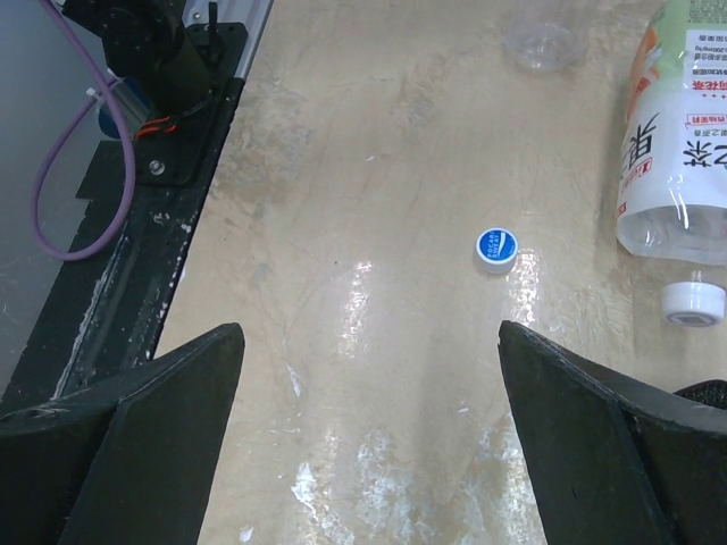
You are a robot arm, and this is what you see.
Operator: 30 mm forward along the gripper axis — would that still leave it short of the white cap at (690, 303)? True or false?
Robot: true
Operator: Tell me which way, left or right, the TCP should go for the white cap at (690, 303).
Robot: Right, that's it.
